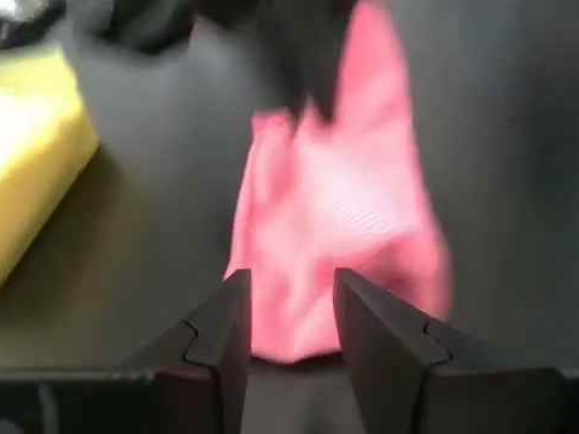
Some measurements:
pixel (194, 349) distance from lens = 0.062 meters.
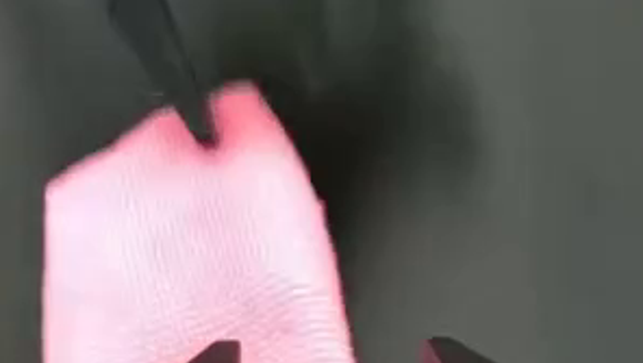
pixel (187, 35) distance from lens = 0.239 meters.
